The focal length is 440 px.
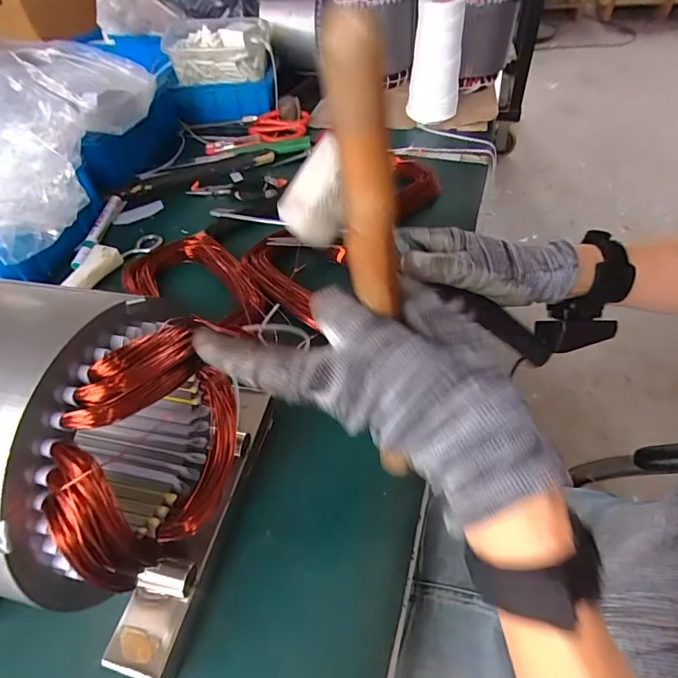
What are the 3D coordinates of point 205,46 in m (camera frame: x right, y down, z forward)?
(-0.208, -0.456, 0.683)

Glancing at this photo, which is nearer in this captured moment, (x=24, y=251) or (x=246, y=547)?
(x=246, y=547)

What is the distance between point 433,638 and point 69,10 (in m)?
1.257

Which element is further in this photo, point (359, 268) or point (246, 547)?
point (246, 547)

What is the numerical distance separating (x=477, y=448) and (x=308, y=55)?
30.46 inches

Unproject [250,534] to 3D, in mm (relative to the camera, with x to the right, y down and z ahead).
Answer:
(-64, 141, 315)

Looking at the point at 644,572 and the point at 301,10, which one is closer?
the point at 644,572

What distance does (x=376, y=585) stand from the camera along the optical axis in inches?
11.52

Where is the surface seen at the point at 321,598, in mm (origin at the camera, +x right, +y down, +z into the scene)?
(-11, 173, 291)

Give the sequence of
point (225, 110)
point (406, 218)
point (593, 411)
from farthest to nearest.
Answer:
point (593, 411)
point (225, 110)
point (406, 218)

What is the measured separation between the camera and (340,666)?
26.6cm

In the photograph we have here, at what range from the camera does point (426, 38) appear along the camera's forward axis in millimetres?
610

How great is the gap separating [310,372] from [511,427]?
93mm

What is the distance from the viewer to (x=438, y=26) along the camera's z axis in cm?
61.1

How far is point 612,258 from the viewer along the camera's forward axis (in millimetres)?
353

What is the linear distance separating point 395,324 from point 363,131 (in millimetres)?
86

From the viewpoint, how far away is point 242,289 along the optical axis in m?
0.451

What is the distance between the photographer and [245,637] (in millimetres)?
277

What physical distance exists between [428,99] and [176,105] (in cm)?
38.7

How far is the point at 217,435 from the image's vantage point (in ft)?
0.897

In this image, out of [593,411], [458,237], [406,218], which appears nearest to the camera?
[458,237]

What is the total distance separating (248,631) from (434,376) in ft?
0.704

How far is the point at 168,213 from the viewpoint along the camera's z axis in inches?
22.97
